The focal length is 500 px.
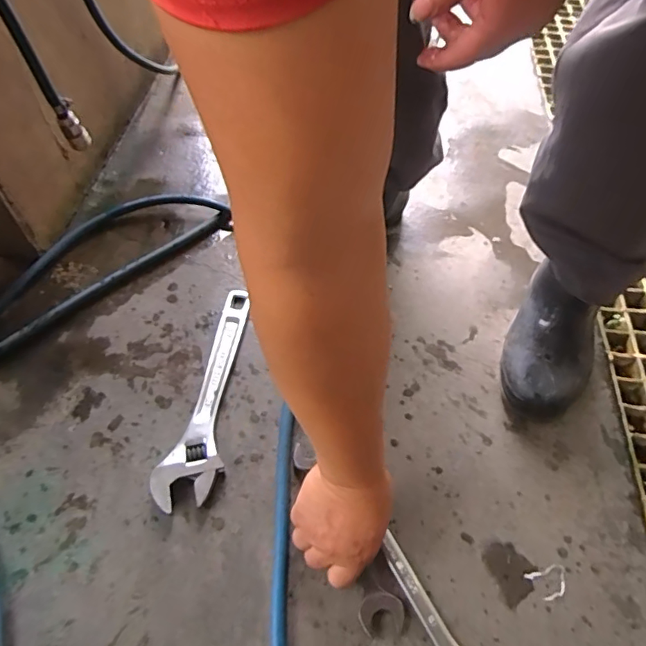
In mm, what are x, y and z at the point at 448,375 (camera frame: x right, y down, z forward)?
(161, 67, 642)

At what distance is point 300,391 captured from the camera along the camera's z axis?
33.1cm

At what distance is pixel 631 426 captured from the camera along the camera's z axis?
62.2 cm

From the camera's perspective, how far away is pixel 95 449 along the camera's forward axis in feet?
1.842

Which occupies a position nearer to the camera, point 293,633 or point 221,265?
point 293,633

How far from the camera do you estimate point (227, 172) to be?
24.4 cm

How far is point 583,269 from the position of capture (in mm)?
526

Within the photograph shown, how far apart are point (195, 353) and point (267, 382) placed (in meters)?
0.103

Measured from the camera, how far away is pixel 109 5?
2.621ft

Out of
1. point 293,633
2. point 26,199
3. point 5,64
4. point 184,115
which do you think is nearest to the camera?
point 293,633

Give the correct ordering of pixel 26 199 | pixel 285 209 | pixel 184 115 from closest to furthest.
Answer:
pixel 285 209, pixel 26 199, pixel 184 115

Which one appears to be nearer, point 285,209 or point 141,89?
point 285,209

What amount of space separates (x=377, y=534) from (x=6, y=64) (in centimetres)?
65.9

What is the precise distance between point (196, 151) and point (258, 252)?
69.5 cm

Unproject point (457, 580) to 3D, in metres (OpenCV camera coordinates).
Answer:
(0.135, 0.259, 0.506)

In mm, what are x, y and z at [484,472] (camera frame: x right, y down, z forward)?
(184, 170, 574)

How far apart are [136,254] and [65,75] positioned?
28.3 cm

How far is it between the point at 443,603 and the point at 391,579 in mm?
56

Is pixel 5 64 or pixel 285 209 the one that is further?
pixel 5 64

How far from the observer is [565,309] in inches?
24.19

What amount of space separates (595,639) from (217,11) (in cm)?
59.5

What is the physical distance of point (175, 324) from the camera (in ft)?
2.188

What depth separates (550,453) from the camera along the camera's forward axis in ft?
1.926
